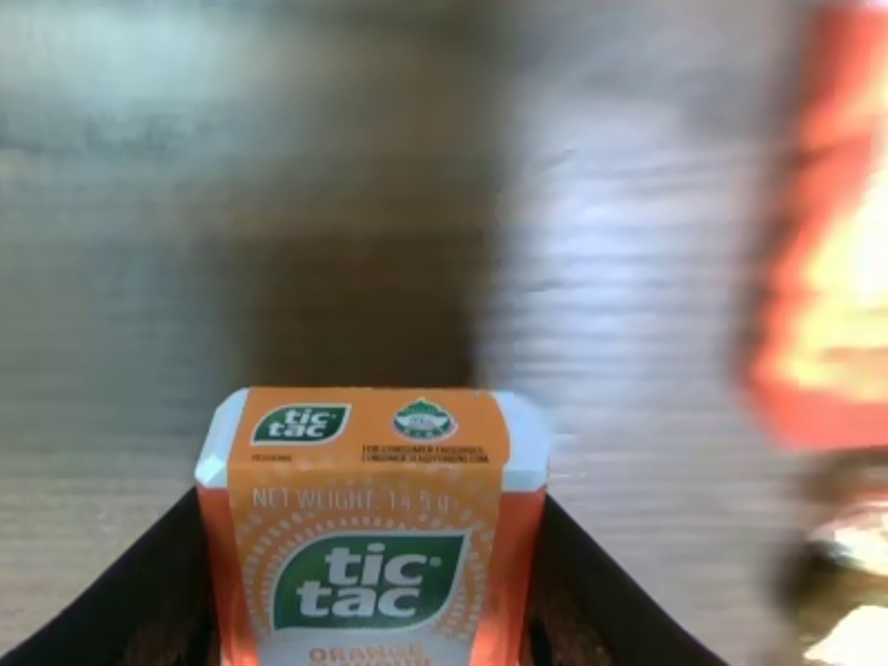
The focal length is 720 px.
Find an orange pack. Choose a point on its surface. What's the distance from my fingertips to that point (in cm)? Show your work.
Where the fingertips would meet: at (358, 534), depth ≈ 9.6 cm
Orange pack: at (368, 486), depth ≈ 7.4 cm
Forward = object depth - fingertip depth = 7.4 - 9.6 = -2.2 cm
Right of the fingertips ≈ 0.1 cm
Down from the fingertips ≈ -1.3 cm
Distance = √(forward² + right² + down²) = √((-2.2)² + 0.1² + (-1.3)²) = 2.6 cm
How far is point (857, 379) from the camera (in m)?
0.100
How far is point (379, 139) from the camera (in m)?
0.096
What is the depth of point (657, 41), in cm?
9.2
